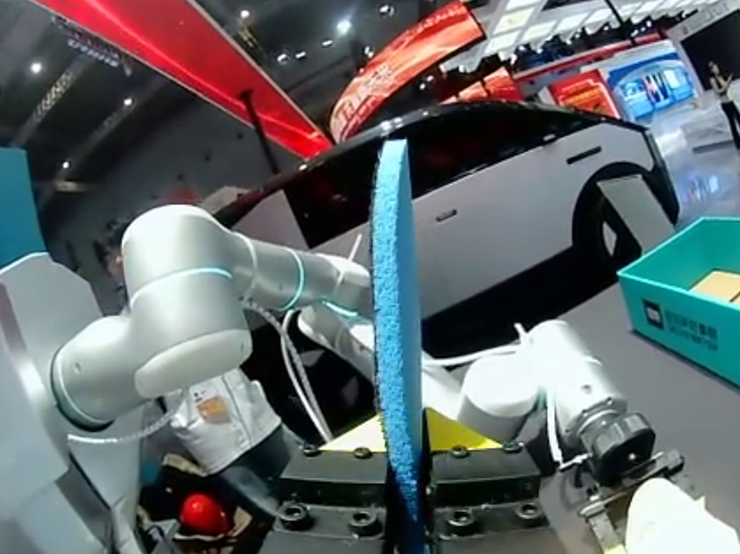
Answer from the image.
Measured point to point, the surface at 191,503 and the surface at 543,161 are 10.0 ft apart.
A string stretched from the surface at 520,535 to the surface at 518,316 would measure 9.1 ft.
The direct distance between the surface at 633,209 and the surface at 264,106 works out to 22.5 ft.
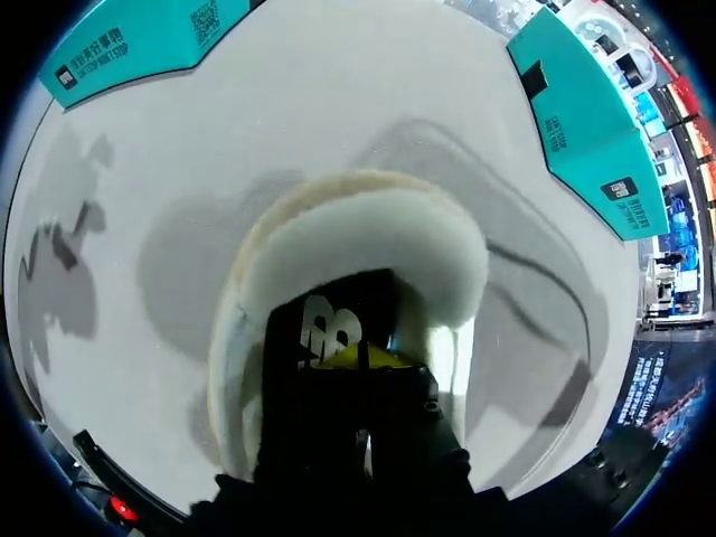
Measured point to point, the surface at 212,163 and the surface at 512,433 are 1.2 ft apart.
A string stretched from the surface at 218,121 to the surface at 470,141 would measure 0.7 ft.
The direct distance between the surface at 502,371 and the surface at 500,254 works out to 0.3 ft.
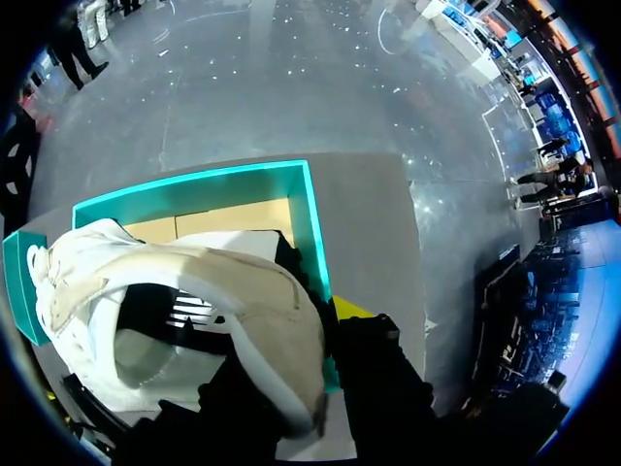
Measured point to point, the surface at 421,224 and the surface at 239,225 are 4.2 ft apart.
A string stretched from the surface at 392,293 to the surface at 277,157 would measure 1.2 ft.
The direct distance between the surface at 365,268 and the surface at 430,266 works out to 3.7 ft.
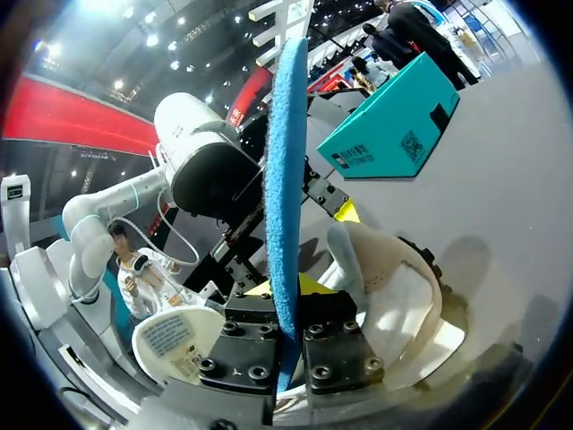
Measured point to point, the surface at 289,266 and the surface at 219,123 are 0.6 ft apart.
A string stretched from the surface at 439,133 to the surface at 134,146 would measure 21.9 ft.
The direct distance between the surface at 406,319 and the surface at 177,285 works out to 4.8 ft.
